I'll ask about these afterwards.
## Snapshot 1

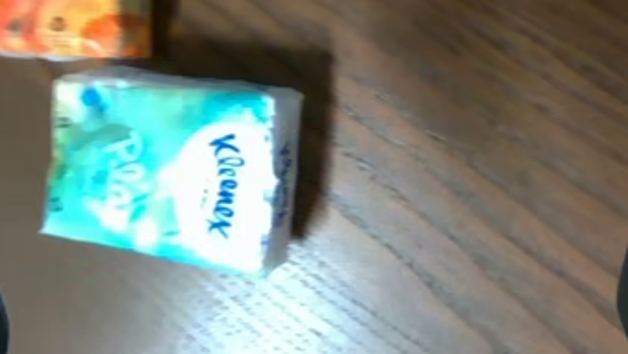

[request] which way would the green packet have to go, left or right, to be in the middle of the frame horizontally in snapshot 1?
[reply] right
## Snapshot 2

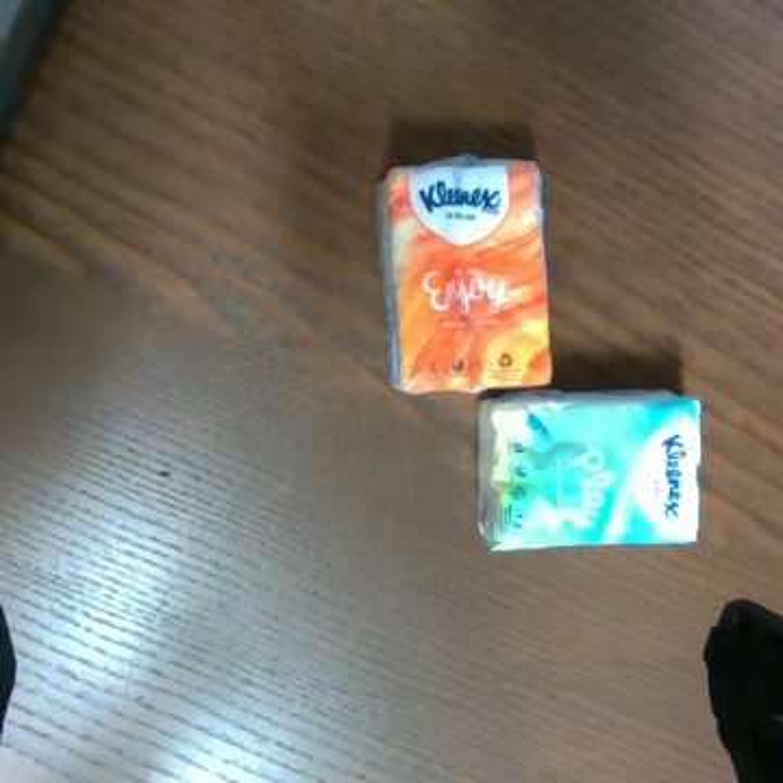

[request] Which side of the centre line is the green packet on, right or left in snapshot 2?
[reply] right
